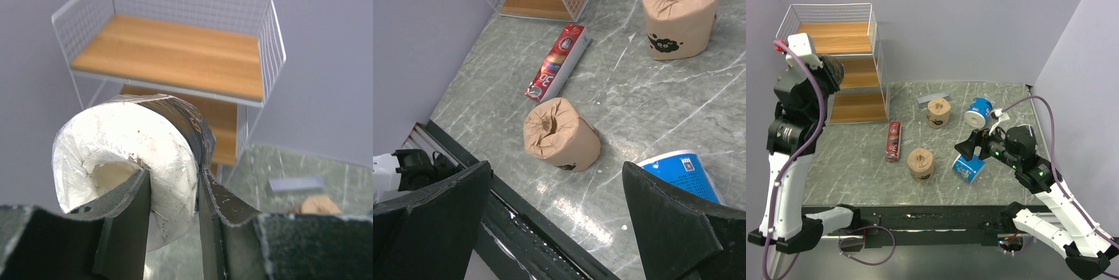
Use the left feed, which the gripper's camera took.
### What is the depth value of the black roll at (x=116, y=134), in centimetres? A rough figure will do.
13

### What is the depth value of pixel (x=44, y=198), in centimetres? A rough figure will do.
48

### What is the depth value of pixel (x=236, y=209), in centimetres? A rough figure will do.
8

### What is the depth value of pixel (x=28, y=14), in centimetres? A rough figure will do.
35

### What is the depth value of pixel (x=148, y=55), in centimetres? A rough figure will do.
37

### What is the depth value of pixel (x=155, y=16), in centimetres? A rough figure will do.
45

